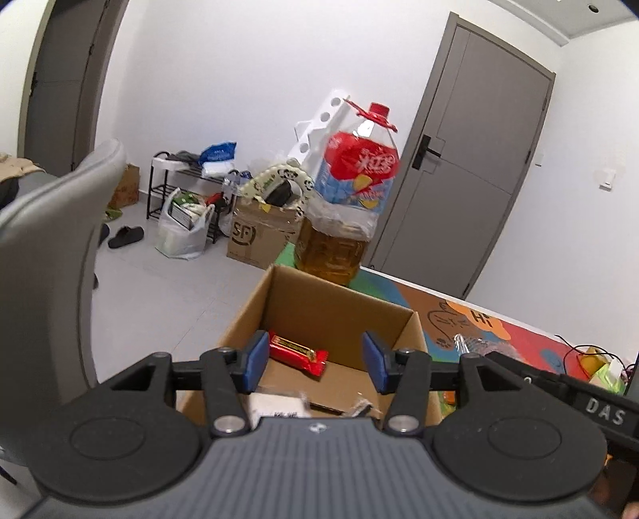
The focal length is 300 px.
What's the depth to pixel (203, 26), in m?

1.46 m

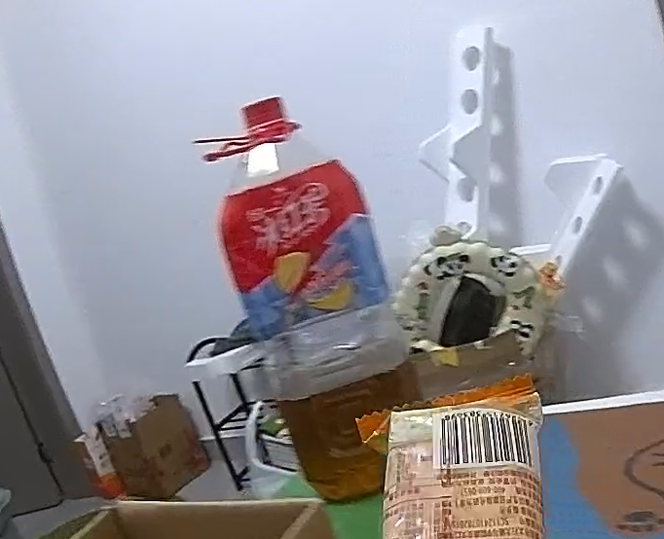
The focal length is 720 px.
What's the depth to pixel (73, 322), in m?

2.80 m

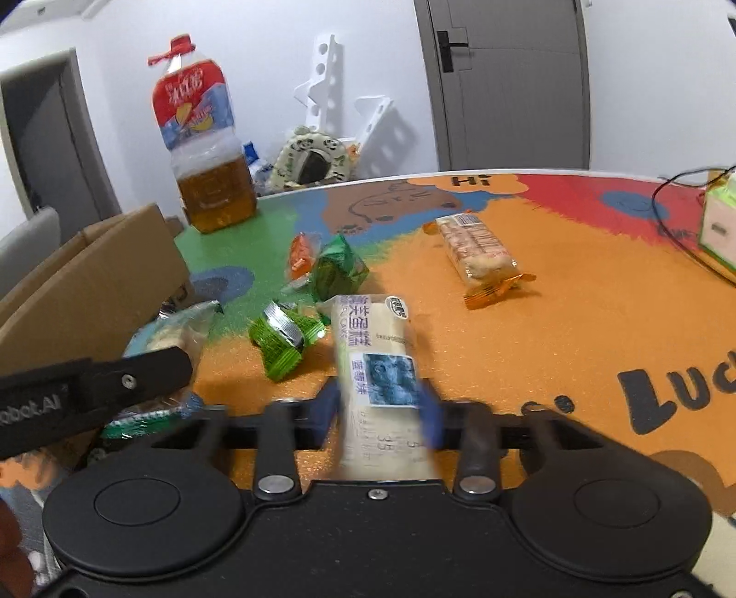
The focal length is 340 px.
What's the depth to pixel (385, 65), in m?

1.44 m

